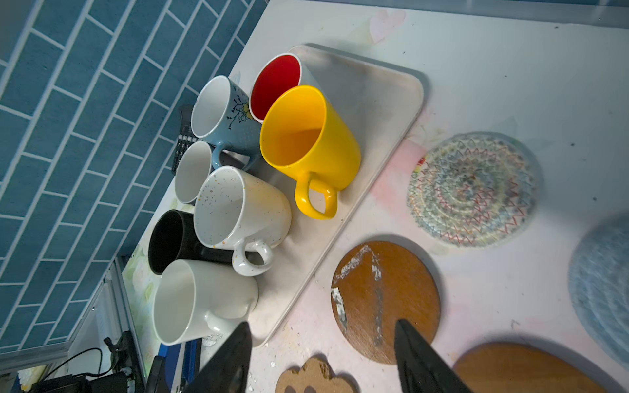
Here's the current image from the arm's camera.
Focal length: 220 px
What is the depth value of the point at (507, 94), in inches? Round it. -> The camera is 9 in from the point at (507, 94).
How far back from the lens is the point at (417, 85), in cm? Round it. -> It's about 26 cm away.
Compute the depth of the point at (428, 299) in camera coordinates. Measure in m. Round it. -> Approximately 0.21 m.
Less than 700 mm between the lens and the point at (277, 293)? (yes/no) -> Yes
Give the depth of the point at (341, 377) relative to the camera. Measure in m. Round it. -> The depth is 0.24 m.
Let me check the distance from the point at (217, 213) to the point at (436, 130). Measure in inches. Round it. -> That's roughly 11 in.
